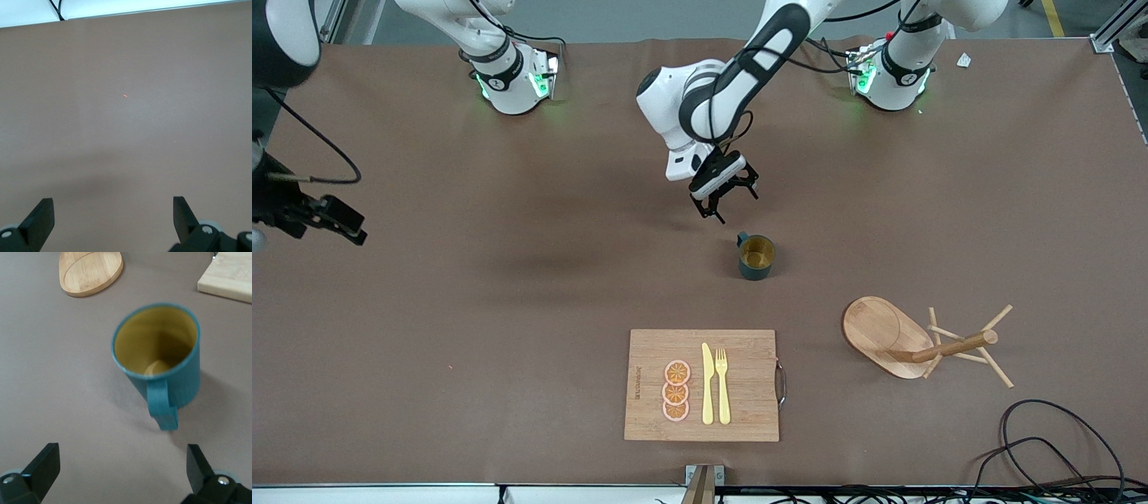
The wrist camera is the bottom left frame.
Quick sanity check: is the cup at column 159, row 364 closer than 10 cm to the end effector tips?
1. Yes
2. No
2. No

